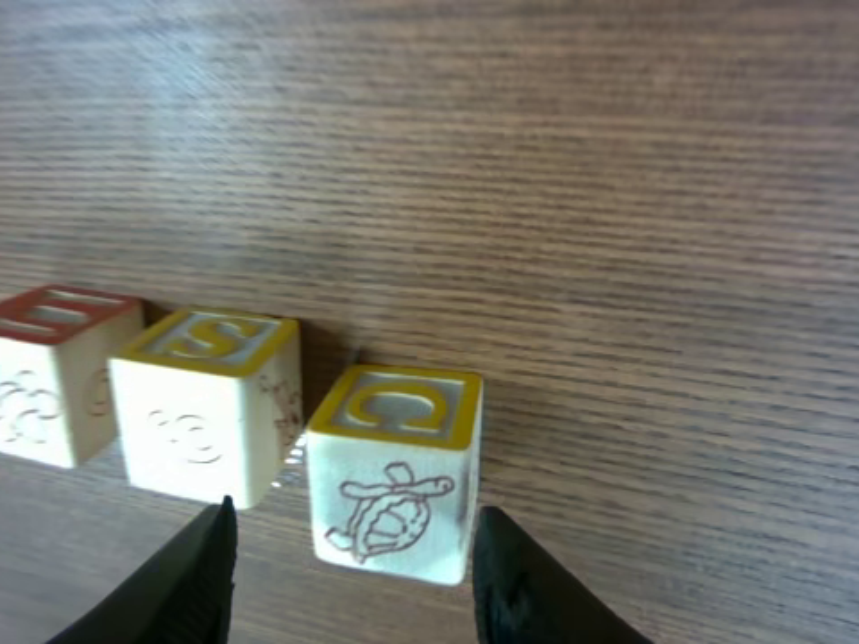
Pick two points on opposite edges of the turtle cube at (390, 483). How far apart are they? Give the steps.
True size: about 4.1 cm
Edges: (385, 572), (398, 367)
Size in the image = sqrt((398 - 385)^2 + (572 - 367)^2) = 205 px
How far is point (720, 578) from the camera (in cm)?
12.4
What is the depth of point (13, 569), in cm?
20.0
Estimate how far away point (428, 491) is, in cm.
10.2
